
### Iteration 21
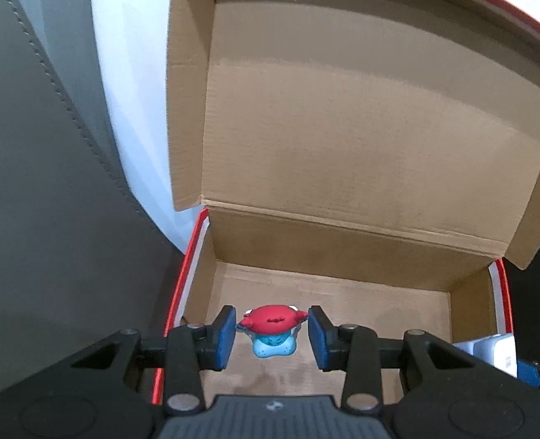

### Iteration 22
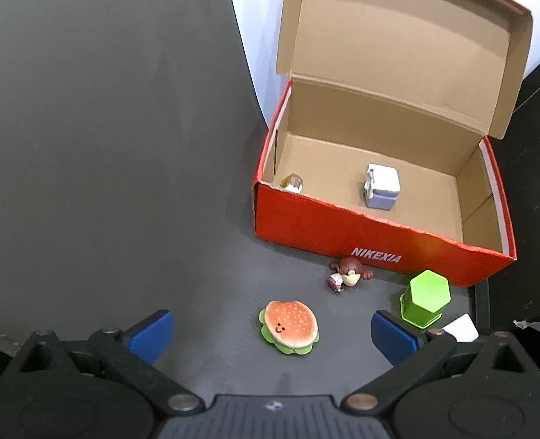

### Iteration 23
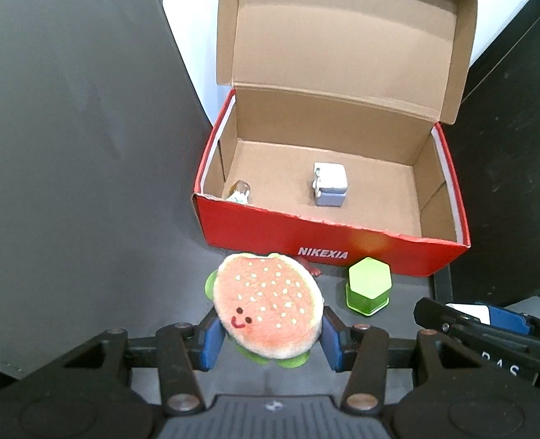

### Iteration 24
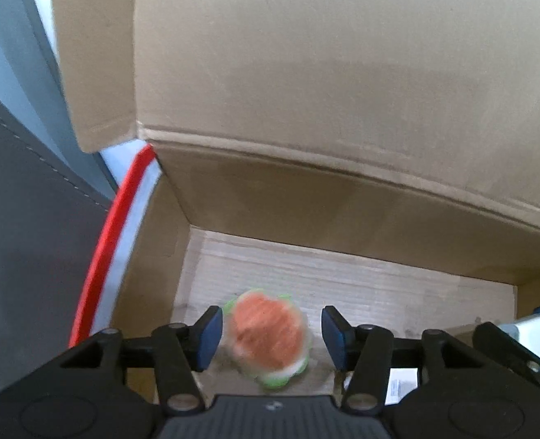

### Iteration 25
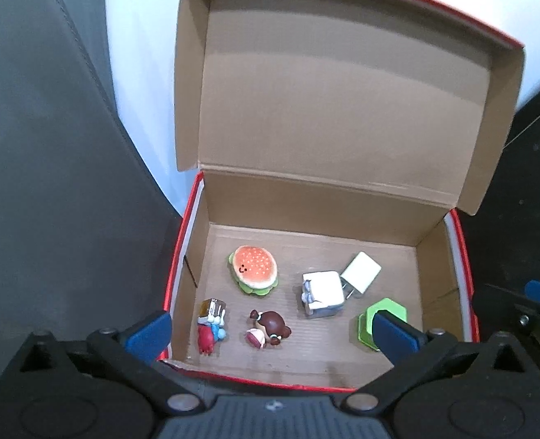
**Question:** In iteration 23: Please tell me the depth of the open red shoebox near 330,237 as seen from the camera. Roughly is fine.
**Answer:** 31cm

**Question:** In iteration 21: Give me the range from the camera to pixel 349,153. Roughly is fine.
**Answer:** 23cm

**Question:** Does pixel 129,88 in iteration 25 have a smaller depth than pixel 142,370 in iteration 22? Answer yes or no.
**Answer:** no

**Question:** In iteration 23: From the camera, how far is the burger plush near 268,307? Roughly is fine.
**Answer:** 12cm

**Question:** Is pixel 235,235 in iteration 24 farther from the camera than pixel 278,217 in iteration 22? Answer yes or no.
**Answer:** no

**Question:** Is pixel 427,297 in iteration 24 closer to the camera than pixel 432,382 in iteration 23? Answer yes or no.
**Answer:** no

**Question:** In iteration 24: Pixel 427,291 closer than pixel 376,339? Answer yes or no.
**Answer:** no

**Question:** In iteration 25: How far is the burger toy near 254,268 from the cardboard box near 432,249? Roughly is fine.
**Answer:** 23cm

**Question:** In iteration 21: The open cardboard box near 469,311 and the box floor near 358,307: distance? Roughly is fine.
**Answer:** 13cm

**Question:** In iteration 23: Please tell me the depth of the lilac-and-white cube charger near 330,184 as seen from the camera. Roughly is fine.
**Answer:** 39cm

